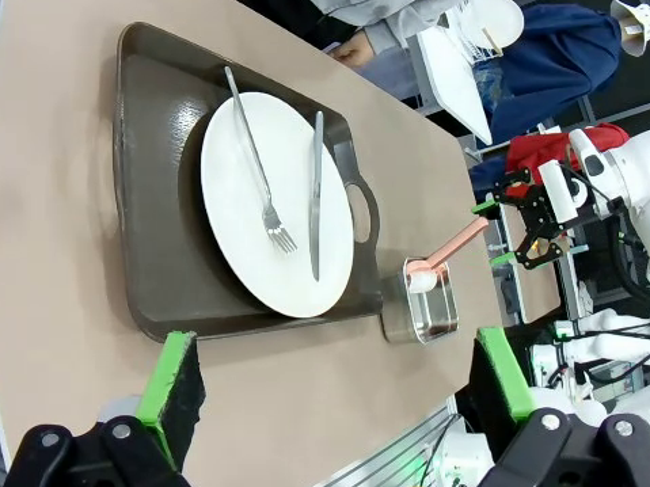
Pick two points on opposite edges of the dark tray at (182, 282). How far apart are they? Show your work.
True size ≈ 28.0 cm
Opposite edges: (231, 62), (261, 330)
Size in pixels = sqrt((261 - 231)^2 + (330 - 62)^2) = 270 px
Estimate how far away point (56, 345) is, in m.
0.300
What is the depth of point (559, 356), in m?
2.049
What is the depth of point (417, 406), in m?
0.709
